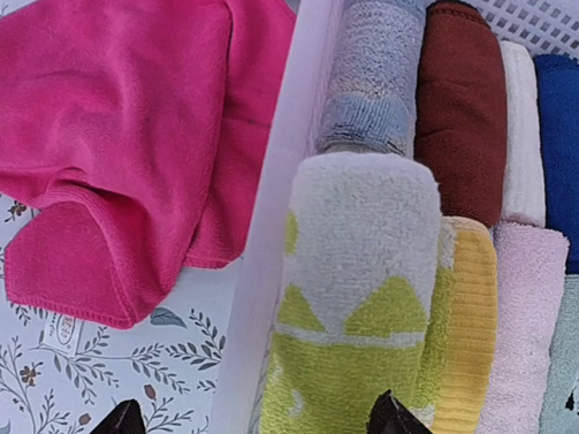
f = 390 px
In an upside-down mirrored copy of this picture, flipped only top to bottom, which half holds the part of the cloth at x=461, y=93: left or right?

right

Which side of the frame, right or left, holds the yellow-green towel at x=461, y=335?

right

